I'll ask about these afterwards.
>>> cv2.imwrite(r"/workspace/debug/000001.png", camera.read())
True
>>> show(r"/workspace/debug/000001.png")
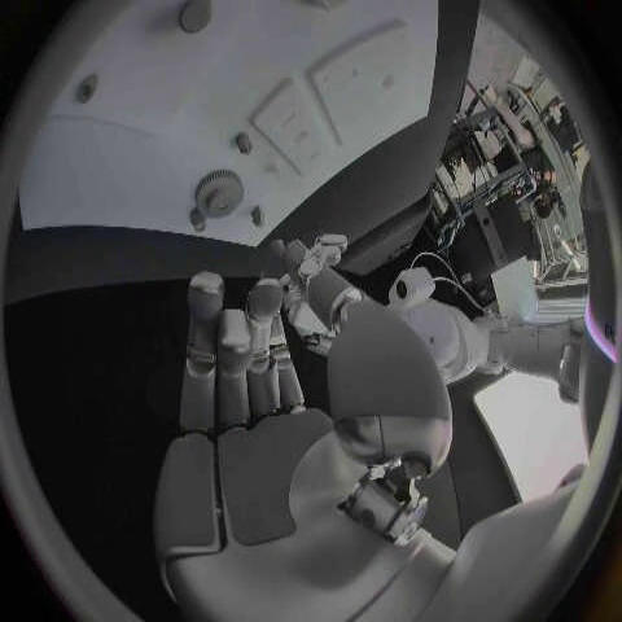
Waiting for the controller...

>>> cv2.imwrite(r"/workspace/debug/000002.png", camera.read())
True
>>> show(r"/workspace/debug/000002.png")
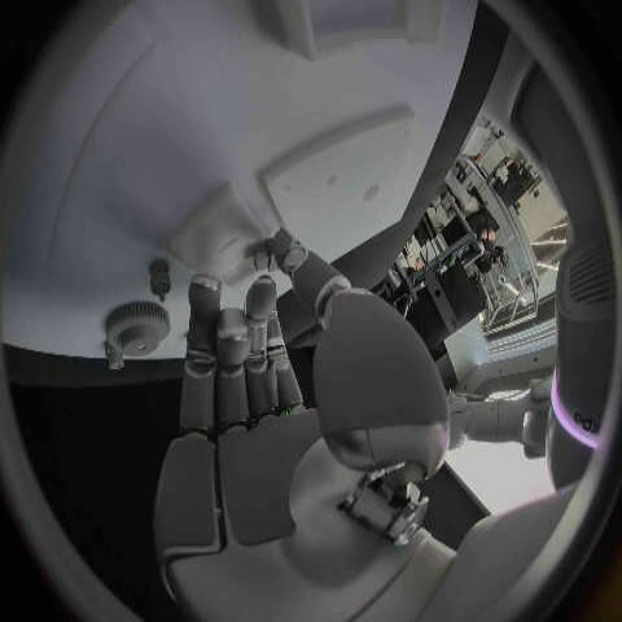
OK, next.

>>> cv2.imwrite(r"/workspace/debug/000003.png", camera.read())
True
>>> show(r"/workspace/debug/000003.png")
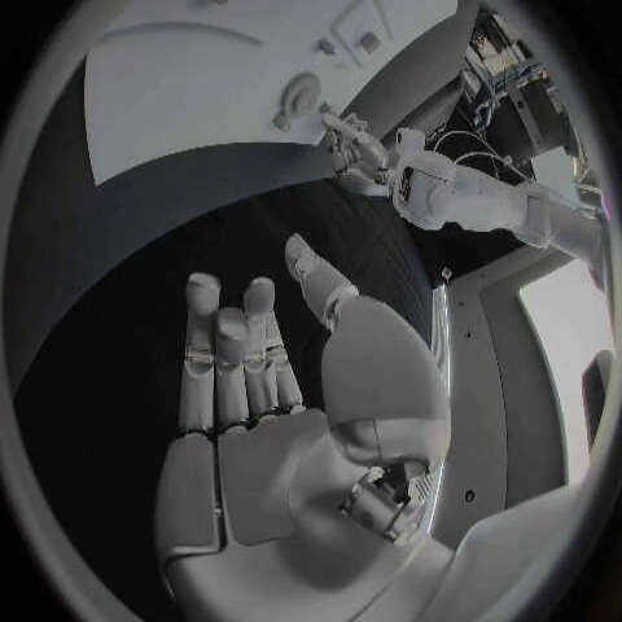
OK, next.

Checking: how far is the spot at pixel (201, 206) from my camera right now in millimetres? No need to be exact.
Around 235 mm.

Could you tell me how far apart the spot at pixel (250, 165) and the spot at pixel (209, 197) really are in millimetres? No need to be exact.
Somewhere around 82 mm.

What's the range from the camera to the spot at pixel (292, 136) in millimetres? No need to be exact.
The spot at pixel (292, 136) sits about 247 mm away.

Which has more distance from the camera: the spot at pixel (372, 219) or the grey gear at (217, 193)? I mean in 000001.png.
The spot at pixel (372, 219).

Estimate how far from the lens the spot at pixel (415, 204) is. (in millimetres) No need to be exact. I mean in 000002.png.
Roughly 212 mm.

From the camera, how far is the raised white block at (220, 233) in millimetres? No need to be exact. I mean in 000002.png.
Somewhere near 96 mm.

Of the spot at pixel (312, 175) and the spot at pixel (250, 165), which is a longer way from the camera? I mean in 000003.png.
I think the spot at pixel (312, 175).

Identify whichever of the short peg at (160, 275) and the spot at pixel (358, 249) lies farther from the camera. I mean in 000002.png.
That would be the spot at pixel (358, 249).

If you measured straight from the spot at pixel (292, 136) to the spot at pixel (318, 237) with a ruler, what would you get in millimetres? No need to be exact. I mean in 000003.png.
Just about 841 mm.

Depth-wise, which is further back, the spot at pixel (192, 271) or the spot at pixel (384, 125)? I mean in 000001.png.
The spot at pixel (192, 271), it's more distant.

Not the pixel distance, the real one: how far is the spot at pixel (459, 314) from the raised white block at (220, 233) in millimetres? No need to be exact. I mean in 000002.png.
I get 1267 mm.

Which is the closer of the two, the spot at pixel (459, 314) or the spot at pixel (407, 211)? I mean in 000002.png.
The spot at pixel (407, 211) is nearer the lens.

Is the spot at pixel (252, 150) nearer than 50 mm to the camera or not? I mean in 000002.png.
no

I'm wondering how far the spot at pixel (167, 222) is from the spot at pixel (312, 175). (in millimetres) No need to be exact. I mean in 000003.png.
approx 425 mm

